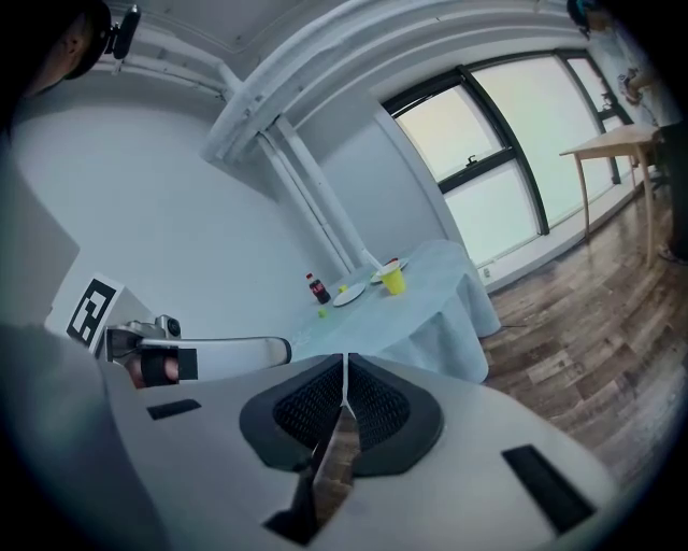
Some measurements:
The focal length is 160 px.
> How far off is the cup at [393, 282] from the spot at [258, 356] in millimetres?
391 mm
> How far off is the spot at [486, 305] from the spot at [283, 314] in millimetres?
969 mm
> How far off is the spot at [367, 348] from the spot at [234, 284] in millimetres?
772 mm
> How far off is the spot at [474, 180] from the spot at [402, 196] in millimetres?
724 mm
